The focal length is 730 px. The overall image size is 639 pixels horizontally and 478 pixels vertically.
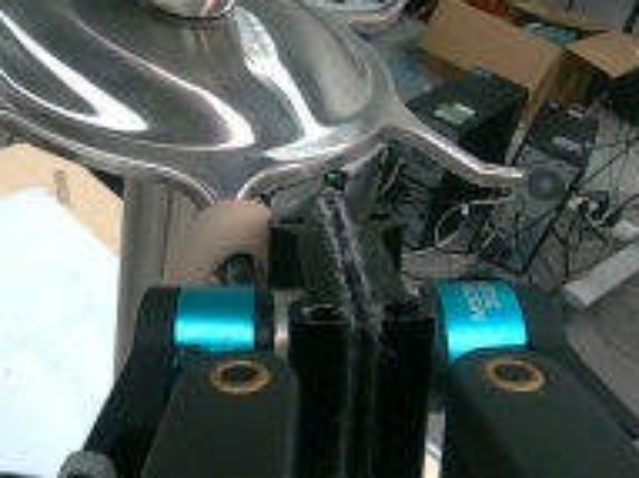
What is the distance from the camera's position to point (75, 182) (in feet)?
2.46

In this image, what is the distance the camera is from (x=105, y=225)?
27.70 inches

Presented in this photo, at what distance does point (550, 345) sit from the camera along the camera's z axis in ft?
0.29

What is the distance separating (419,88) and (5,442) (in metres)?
2.34

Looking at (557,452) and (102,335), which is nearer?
(557,452)

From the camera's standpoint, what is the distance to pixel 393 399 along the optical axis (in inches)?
3.43

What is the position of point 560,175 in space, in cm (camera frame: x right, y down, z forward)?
(54.1, -14.5, 170.4)

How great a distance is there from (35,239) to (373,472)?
632mm

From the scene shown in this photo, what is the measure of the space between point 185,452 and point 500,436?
0.090 feet

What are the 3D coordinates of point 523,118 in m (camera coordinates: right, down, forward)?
(0.557, -0.334, 2.065)

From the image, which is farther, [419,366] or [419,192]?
[419,192]

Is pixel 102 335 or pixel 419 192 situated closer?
pixel 102 335

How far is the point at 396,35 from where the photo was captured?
9.941 ft

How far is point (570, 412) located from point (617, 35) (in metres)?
2.83

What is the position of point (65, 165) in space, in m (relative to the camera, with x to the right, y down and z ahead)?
(-0.280, -0.081, 0.774)

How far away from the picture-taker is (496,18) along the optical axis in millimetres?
2640

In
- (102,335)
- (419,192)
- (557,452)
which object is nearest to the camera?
(557,452)

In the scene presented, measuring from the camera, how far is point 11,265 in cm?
62.4

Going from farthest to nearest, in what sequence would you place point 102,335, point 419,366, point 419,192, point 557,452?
point 419,192, point 102,335, point 419,366, point 557,452

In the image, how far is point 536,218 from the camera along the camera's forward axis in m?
1.77

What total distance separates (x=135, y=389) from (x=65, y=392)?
493mm

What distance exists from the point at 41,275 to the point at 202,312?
58.0cm

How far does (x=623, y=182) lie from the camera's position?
7.817 ft
